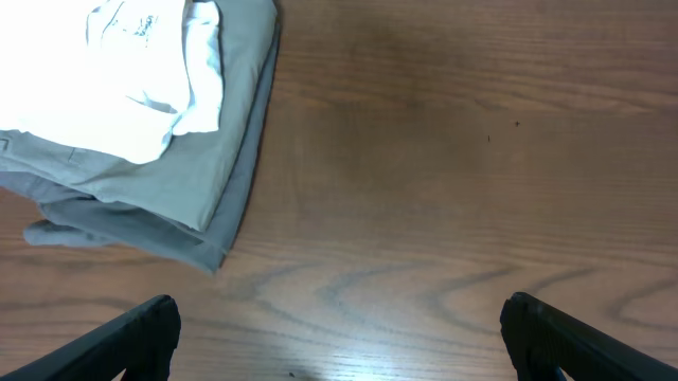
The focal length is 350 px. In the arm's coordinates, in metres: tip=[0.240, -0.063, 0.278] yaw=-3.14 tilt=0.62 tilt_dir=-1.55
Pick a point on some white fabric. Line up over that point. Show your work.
White fabric: at (104, 95)
Going straight down, the gripper lands at: (342, 264)
Offset right in the picture ≈ -0.222 m
Offset up in the picture ≈ 0.155 m
Picture right, in the arm's axes = (cos(yaw), sin(yaw)) = (cos(-3.14), sin(-3.14)) = (-1.000, -0.002)
Picture up, in the arm's axes = (-sin(yaw), cos(yaw)) = (0.002, -1.000)
Move = offset right × picture right + offset up × picture up = -0.222 × (-1.000, -0.002) + 0.155 × (0.002, -1.000) = (0.222, -0.155) m
Target = tip + move = (0.240, -0.063) + (0.222, -0.155) = (0.462, -0.218) m
Length of the move = √(0.222² + (-0.155)²) = 0.271 m
Already lined up (within 0.02 m)? 0.271 ≥ 0.02, so no
